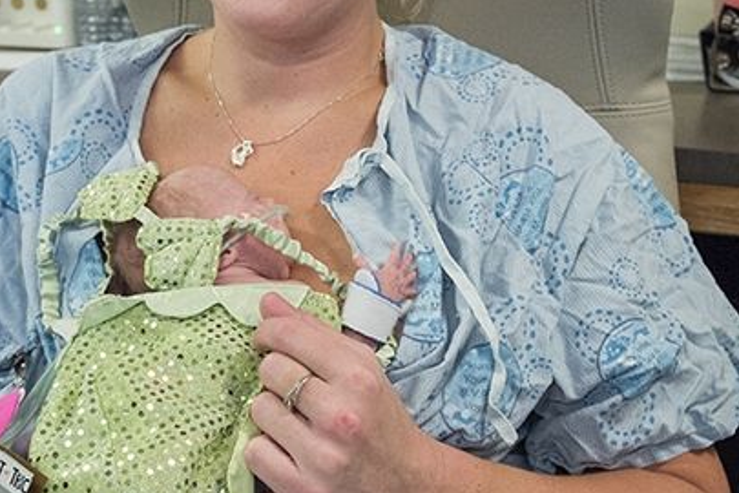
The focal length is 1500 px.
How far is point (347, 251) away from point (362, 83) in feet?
0.59

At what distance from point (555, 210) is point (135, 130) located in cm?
39

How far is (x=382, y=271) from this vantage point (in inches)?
47.4

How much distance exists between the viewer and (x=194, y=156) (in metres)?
1.35

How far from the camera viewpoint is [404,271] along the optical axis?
121 cm

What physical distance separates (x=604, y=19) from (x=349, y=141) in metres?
0.27

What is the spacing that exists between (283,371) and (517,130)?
0.32m

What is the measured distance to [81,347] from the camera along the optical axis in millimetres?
1165

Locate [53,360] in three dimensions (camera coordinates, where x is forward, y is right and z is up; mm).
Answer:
(1232, -260, -94)

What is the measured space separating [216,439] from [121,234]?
238 mm

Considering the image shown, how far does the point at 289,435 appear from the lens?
3.52 ft

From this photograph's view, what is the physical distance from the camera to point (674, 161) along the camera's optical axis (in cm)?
149

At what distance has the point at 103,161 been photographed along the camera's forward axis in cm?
133

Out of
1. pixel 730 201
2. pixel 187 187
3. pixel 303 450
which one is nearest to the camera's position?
pixel 303 450

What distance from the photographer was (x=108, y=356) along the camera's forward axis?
1.15m

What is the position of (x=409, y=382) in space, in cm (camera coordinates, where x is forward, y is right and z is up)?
(120, 3, -11)

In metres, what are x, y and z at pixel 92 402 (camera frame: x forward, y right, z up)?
(1.11, -0.21, -0.12)

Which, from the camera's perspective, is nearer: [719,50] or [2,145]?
[2,145]

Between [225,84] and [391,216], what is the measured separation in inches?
9.2

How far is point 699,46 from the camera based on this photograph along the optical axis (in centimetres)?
188

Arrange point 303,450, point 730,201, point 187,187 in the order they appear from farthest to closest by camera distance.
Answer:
point 730,201
point 187,187
point 303,450

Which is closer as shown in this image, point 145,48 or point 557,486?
point 557,486

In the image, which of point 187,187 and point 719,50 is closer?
point 187,187
